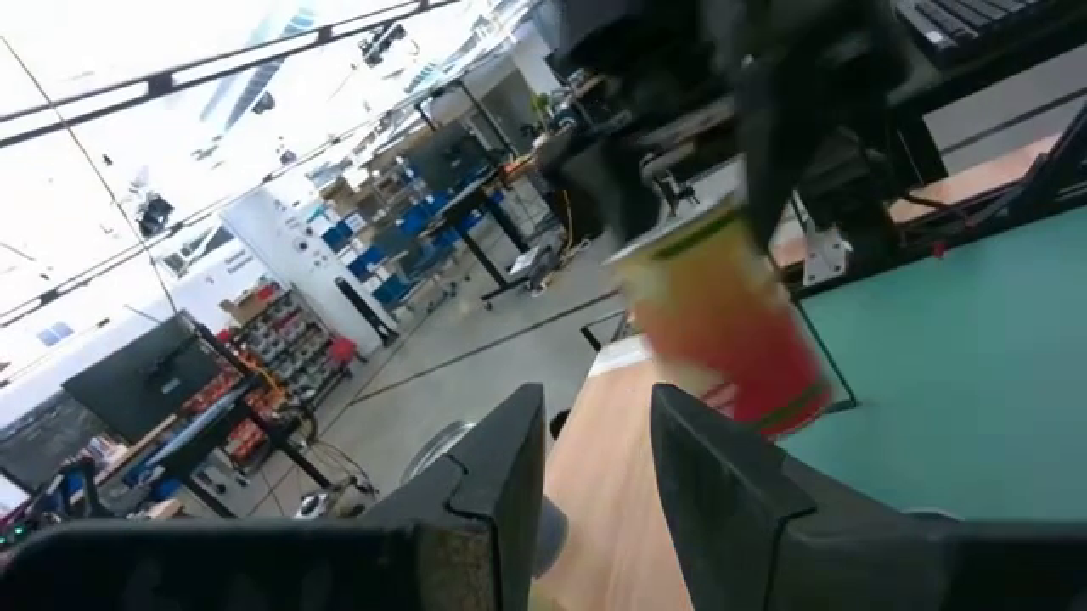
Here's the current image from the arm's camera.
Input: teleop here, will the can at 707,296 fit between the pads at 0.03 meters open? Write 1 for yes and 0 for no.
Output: 0
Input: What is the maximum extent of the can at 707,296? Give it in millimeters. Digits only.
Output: 103
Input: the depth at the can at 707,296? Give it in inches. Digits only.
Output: 9.1
